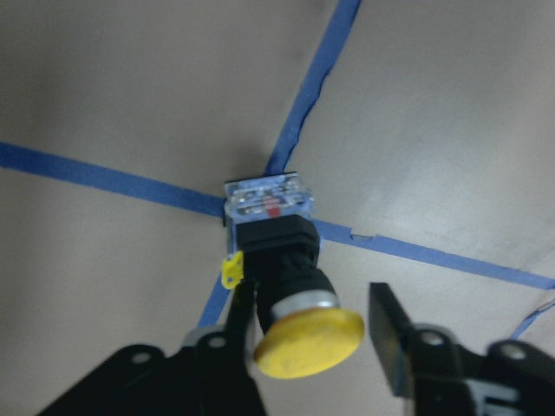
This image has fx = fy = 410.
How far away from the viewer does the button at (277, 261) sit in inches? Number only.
5.9

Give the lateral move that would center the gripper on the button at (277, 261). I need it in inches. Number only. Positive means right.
-0.5

